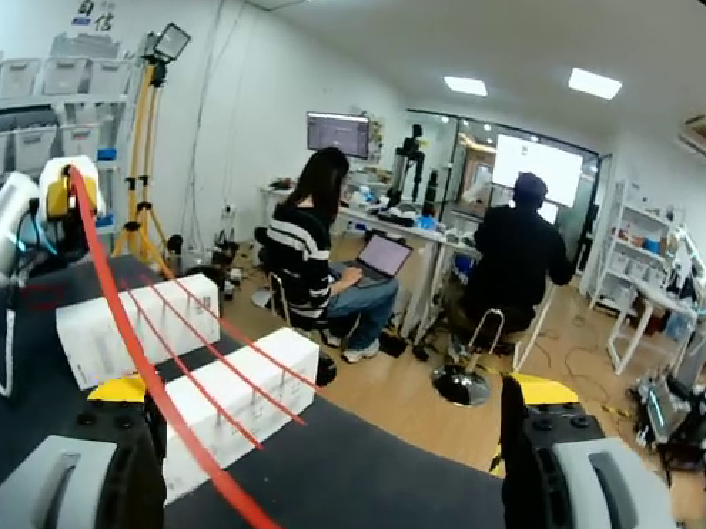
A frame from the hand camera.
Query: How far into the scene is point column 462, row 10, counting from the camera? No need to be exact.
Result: 179 cm
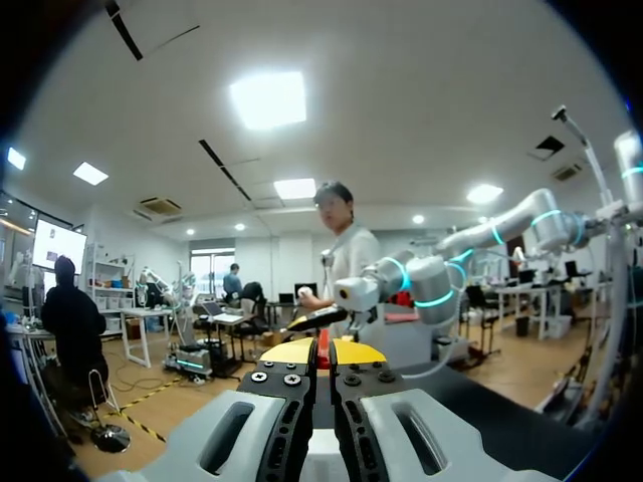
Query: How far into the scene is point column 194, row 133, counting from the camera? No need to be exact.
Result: 166 cm
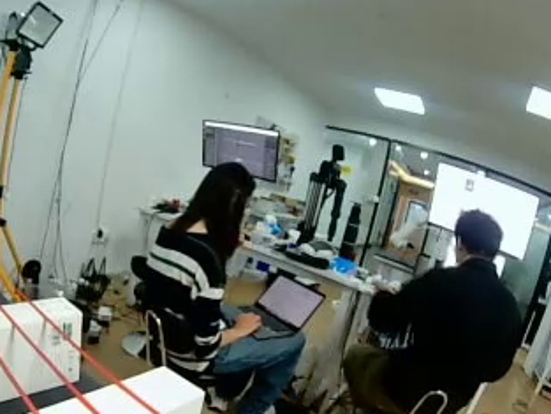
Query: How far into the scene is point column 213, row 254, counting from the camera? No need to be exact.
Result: 109 cm
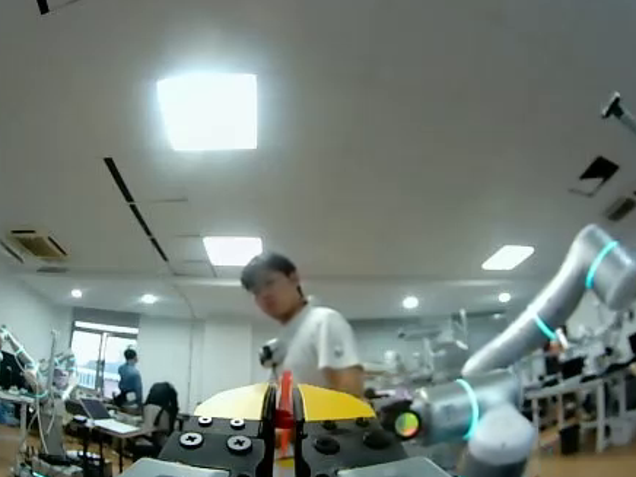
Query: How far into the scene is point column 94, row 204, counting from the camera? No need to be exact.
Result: 229 cm
